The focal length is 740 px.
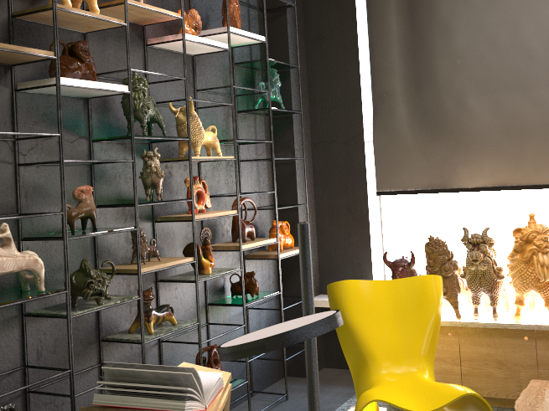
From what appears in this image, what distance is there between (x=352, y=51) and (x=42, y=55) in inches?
116

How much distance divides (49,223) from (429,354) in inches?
83.7

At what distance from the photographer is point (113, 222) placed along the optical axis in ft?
12.8

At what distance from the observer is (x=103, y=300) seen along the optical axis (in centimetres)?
358

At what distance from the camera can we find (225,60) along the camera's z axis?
16.3ft

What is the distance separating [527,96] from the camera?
4.98 meters

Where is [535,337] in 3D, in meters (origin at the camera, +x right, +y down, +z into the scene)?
(1.54, 0.78, 4.47)

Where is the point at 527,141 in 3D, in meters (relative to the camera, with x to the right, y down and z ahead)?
(1.71, -0.44, 4.99)

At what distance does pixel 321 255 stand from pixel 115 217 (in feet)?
7.26

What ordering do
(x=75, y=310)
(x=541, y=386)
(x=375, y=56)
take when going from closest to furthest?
1. (x=75, y=310)
2. (x=541, y=386)
3. (x=375, y=56)

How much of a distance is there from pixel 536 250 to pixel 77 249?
2.58 metres

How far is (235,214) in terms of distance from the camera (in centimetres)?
449

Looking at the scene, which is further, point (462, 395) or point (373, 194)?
point (373, 194)

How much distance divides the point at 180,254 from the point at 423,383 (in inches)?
61.5

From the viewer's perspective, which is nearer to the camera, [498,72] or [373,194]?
[498,72]

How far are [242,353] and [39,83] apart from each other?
100 inches

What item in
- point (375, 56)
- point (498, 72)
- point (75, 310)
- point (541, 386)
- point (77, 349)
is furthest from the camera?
point (375, 56)

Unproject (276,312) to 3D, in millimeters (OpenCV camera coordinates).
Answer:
(12, 781, 5507)

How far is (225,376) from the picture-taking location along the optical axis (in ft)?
11.4

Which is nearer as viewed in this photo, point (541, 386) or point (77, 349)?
point (77, 349)

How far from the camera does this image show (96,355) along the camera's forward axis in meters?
3.77

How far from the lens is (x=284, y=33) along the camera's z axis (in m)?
5.44

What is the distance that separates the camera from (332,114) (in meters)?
5.63
